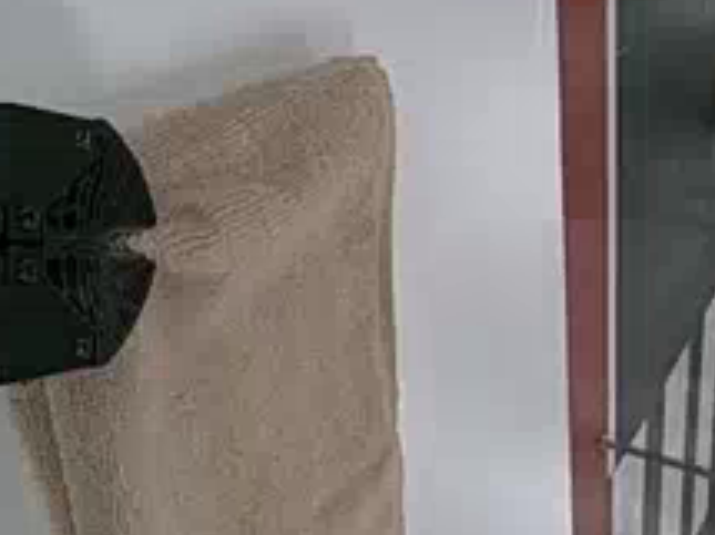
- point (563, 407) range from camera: 0.60 meters
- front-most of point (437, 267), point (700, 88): Point (437, 267)
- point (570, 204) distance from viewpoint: 2.80 meters
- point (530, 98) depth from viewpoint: 0.47 meters
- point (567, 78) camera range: 2.60 meters
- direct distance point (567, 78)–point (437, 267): 2.41 meters
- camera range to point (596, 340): 3.27 meters
